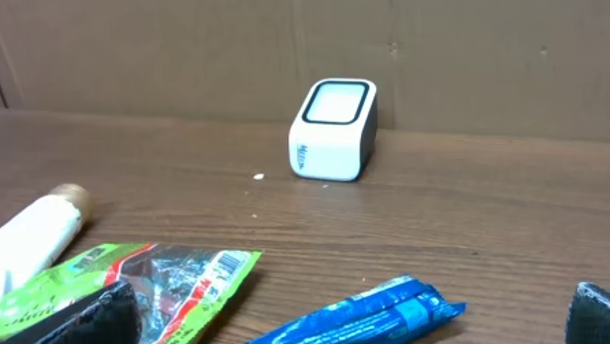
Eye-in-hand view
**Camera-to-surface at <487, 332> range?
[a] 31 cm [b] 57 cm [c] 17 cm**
a

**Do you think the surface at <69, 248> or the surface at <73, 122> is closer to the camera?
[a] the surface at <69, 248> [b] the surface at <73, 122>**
a

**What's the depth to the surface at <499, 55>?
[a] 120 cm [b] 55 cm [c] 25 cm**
b

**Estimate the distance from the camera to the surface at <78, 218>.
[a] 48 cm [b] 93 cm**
a

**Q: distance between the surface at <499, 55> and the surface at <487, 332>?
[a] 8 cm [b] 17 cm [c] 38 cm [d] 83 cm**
c

